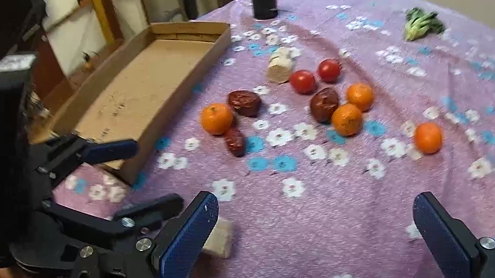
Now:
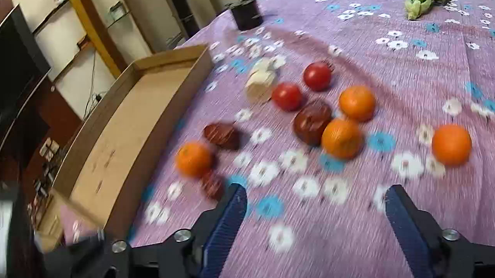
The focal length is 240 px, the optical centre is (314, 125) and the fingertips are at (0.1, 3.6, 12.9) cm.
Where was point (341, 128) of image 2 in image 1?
[350, 111]
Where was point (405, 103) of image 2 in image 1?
[396, 103]
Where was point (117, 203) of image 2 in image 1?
[139, 145]
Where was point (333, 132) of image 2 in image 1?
[342, 114]
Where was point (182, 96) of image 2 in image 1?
[205, 64]
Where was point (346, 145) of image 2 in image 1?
[351, 126]
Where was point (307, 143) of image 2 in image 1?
[317, 120]
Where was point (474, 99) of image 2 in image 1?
[449, 110]
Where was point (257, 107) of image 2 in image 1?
[274, 85]
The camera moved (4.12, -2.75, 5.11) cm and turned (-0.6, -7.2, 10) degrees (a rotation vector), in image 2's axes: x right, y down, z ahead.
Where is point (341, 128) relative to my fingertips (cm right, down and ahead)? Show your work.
In image 1: (350, 111)
Lens distortion: small
Without the rotation = (350, 111) rotated by (0.6, 7.2, -10) degrees = (378, 99)
Disparity in x = 378 - 341 = 37 px
Pixels from centre = 378 - 314 = 64 px
Depth = (focal length * move right - pixels from centre * move ahead) / disparity = (240 * 4.12 - 64 * 5.11) / 37 = (988.8 - 327.04) / 37 = 661.76 / 37 = 17.9 cm
Right of the camera = (x - centre x) * depth / focal length = (341 - 314) * 17.9 / 240 = 2.0 cm
Down from the camera = (y - centre y) * depth / focal length = (128 - 125) * 17.9 / 240 = 0.2 cm
From the fingertips = (right, down, depth) - fingertips = (2.0, 0.2, 17.9) - (0.1, 3.6, 12.9) = (1.9, -3.4, 5.0) cm
Between the fingers? no
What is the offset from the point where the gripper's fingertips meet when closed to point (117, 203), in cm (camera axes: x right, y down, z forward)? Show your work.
In image 1: (139, 145)
Lens distortion: too large to triangulate
Estimated depth ≈ 16.7 cm
Right of the camera ≈ -19.5 cm
Down from the camera ≈ 7.8 cm
From the fingertips = (right, down, depth) - fingertips = (-19.5, 7.8, 16.7) - (0.1, 3.6, 12.9) = (-19.6, 4.2, 3.8) cm
Between the fingers? no
